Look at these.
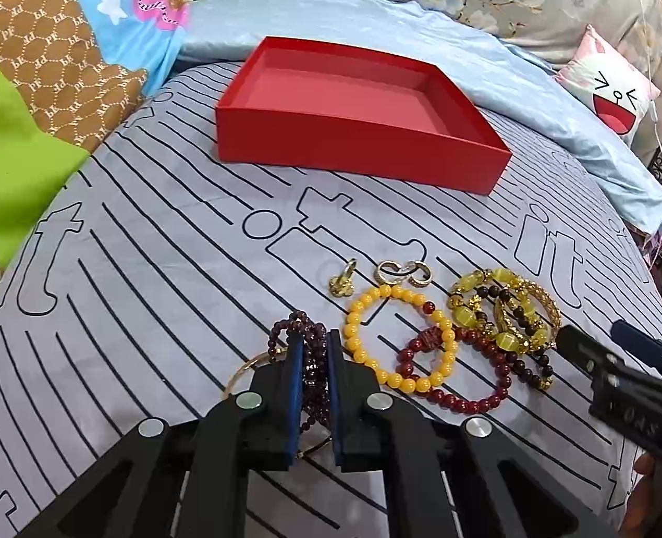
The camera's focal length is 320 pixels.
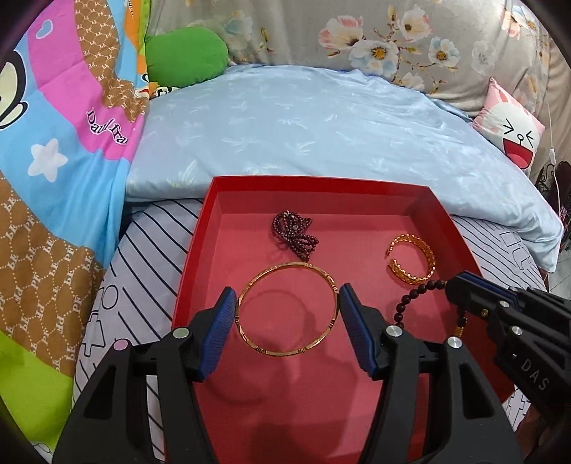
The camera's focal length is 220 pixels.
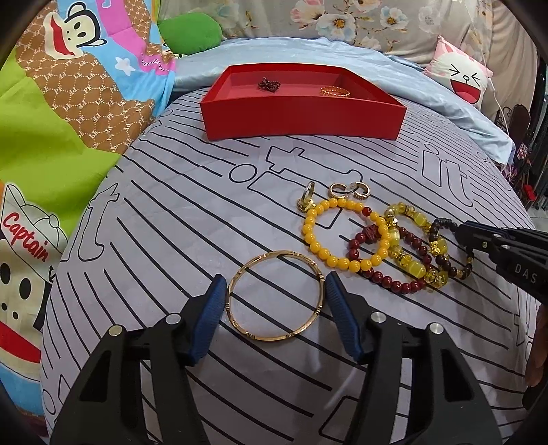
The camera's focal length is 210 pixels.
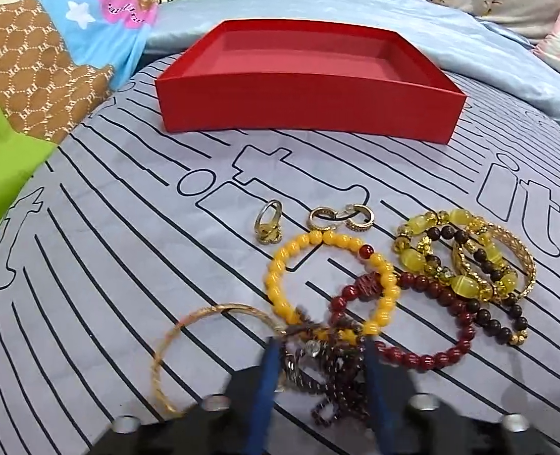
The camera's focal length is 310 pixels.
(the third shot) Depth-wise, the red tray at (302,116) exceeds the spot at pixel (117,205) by 43 mm.
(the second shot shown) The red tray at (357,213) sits 238 mm from the camera.
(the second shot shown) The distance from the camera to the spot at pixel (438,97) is 709 mm.
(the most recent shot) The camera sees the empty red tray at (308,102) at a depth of 219 mm.
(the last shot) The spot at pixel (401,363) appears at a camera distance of 118 mm.
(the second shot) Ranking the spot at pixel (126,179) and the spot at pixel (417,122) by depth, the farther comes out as the spot at pixel (417,122).
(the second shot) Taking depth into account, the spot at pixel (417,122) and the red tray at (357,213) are 414 mm apart.
